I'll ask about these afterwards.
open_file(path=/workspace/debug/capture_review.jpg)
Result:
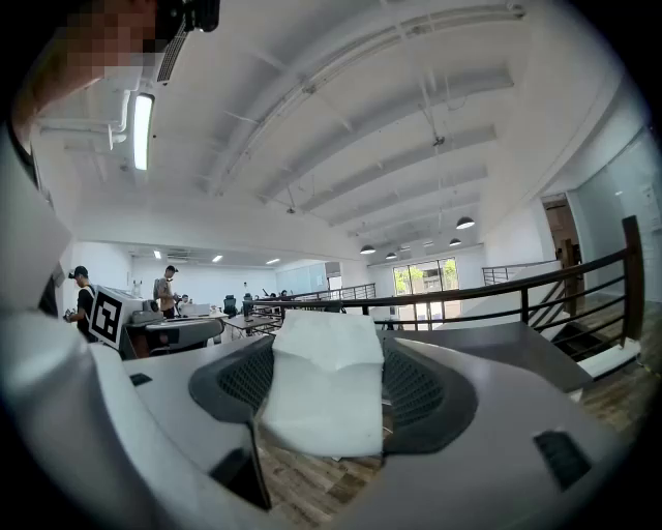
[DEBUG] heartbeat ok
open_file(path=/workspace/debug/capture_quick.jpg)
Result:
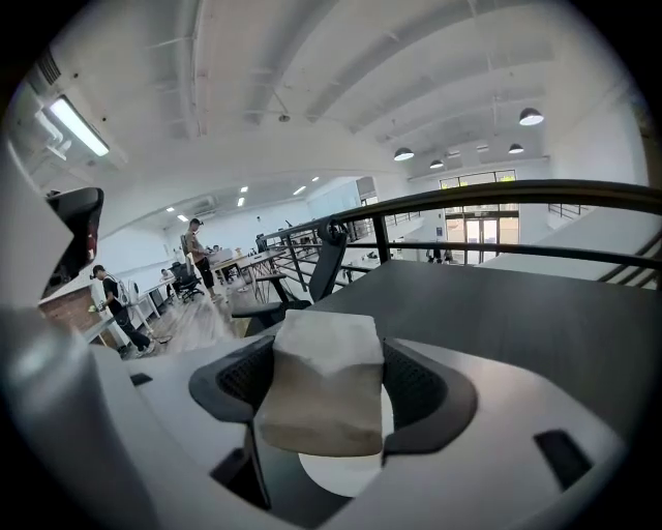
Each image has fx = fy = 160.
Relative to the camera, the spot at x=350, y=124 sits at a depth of 13.0ft.
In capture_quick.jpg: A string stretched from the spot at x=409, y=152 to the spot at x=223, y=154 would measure 14.4ft.
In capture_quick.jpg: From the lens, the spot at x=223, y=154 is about 8.4ft away.
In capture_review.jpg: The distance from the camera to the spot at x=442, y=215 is 18.7ft.
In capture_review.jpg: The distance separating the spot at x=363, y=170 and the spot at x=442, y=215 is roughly 14.5ft.
